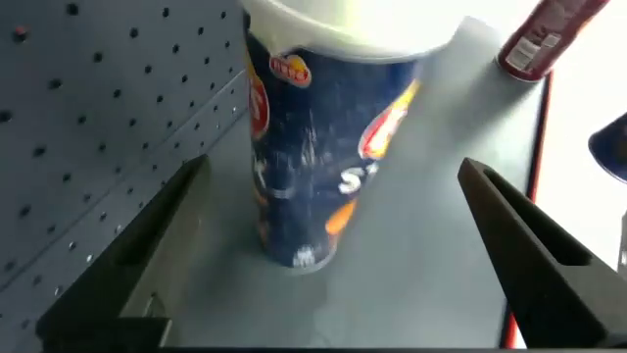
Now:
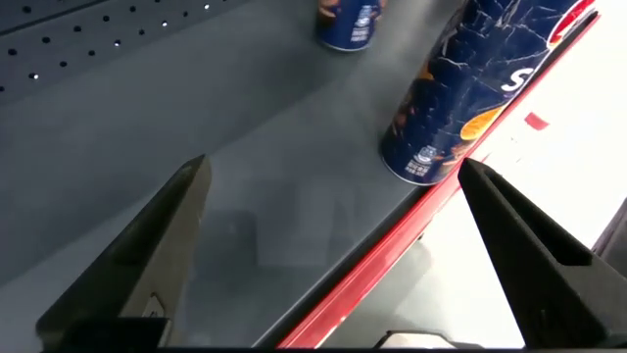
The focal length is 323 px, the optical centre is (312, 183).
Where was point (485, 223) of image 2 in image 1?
on the gripper
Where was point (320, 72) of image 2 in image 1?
hidden
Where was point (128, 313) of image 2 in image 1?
on the gripper
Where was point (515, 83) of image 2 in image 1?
moved
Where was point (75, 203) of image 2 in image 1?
out of view
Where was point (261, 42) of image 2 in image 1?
[250, 208]
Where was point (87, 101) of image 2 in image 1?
out of view
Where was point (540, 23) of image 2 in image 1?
moved
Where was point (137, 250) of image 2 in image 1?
on the gripper
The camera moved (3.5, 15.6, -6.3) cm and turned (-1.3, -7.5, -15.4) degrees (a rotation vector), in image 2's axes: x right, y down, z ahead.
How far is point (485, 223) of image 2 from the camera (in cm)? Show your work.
Same point in image 1: it moves with the camera, so can't triangulate
Depth by eye ≈ 10.7 cm
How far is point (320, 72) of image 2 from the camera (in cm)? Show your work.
Same point in image 1: hidden, so can't triangulate
Depth by eye ≈ 33.2 cm
